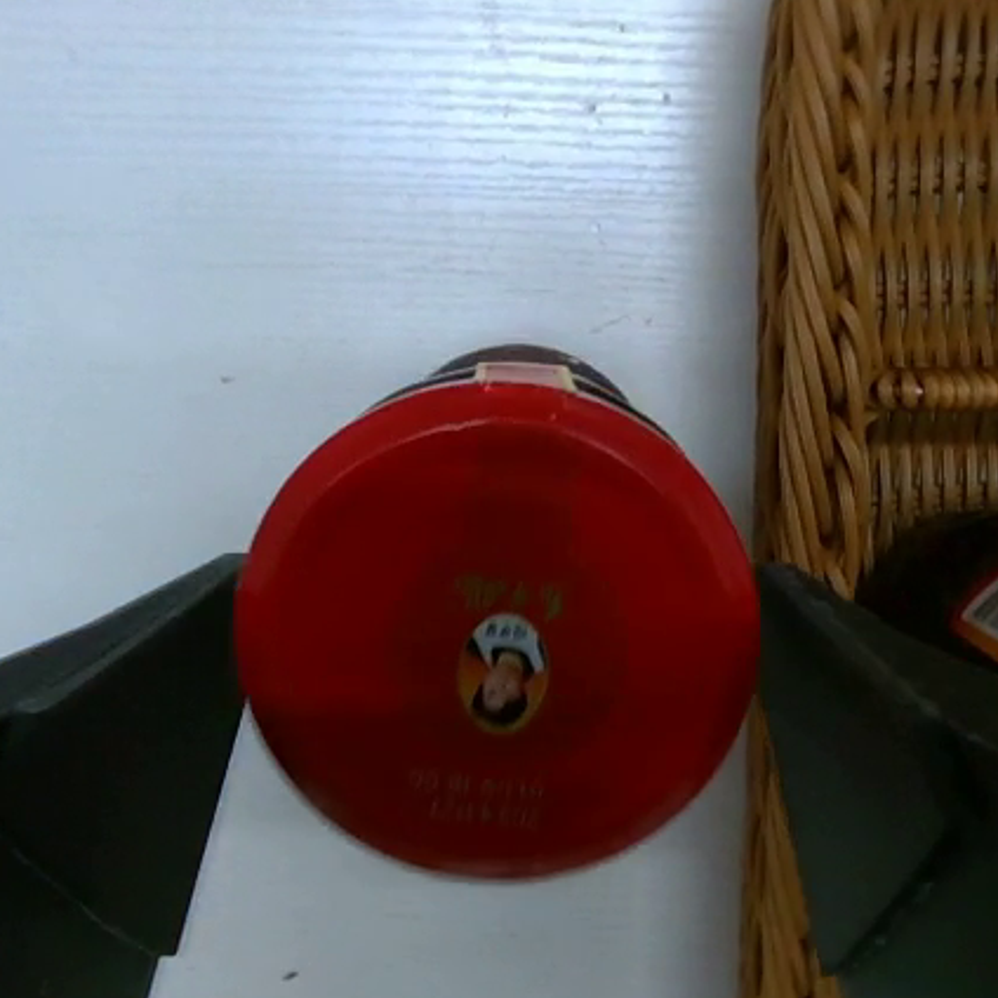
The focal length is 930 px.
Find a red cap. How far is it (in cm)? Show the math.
Pixel: (497, 603)
Edges: (287, 770), (708, 490)
Apparent size = sqrt((708 - 287)^2 + (770 - 490)^2) = 506 px
True size ≈ 6.4 cm
Depth = focal length * true size / apparent size = 930 * 6.4 / 506 = 11.8 cm
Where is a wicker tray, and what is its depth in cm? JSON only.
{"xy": [980, 344], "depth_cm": 23.6}
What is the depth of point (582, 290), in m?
0.237
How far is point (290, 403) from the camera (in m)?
0.243
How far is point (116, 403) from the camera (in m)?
0.243
